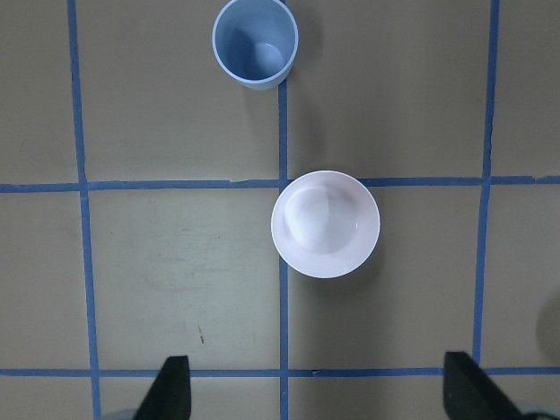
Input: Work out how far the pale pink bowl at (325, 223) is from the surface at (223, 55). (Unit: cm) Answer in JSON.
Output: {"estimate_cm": 21.6}
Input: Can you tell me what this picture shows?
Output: It's a view from above of a blue cup and a pale pinkish bowl on a grey-brown surface marked with a grid of blue lines, with dark gripper tips at the bottom edge.
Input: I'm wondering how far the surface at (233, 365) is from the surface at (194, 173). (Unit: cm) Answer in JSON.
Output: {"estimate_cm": 24.4}
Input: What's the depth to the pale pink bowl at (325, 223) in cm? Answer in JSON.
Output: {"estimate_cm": 49.3}
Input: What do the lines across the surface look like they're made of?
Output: Blue tape
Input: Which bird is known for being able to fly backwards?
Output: The hummingbird is known for flying backwards.
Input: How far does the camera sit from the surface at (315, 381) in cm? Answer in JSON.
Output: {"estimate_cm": 52.8}
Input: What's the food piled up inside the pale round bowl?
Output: There's no food; the bowl is empty.
